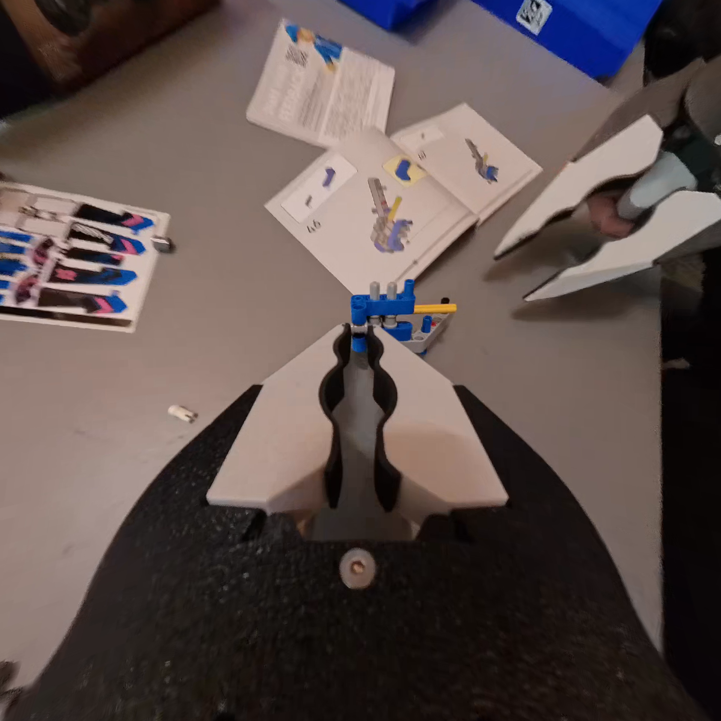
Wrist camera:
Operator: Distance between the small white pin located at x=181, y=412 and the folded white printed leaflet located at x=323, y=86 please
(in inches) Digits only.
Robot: 11.1
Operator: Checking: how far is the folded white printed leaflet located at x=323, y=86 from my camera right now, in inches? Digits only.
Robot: 10.0
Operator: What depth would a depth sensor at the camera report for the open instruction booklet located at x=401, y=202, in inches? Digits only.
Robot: 8.1
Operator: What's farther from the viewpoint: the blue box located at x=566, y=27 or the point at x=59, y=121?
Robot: blue box located at x=566, y=27
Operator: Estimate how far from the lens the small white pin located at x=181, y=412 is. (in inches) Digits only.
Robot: 5.6
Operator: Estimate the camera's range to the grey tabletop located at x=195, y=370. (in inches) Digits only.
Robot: 6.1
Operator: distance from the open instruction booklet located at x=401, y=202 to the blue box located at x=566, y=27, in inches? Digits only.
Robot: 20.5
